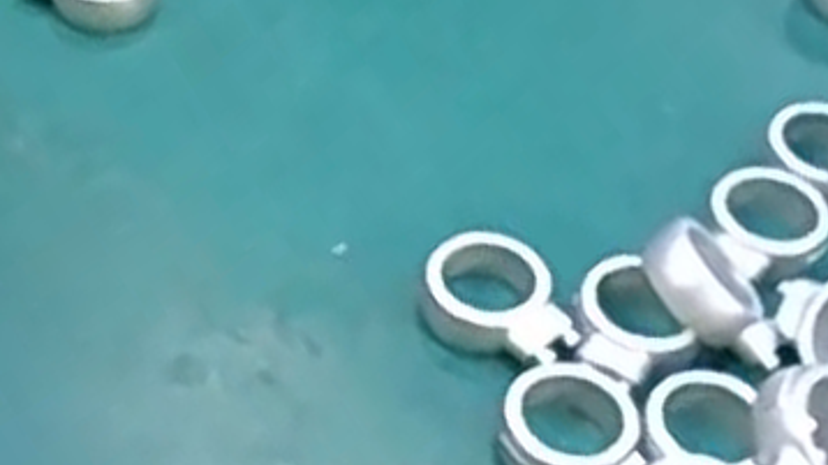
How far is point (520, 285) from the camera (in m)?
0.325
